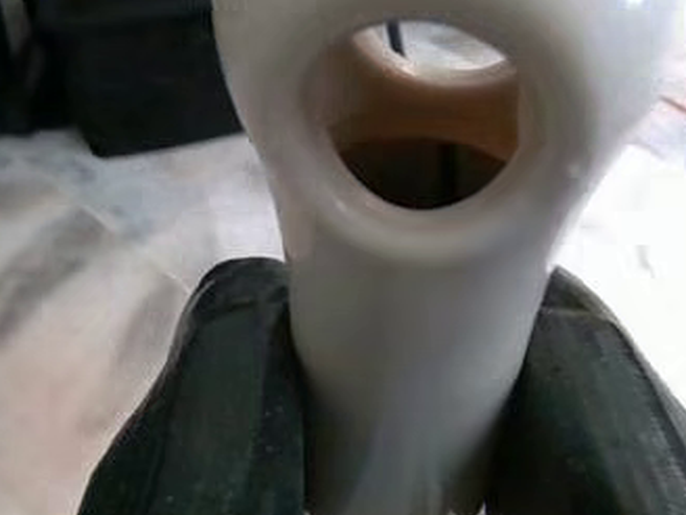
From where this photo was taken, how far away is the point at (346,118)?
a: 191 millimetres
b: 324 millimetres
c: 112 millimetres
d: 66 millimetres
d

the depth at the point at (381,55)?
a: 131 millimetres
b: 66 millimetres
b

distance camera the point at (176,199)
a: 593 millimetres
b: 1154 millimetres
b

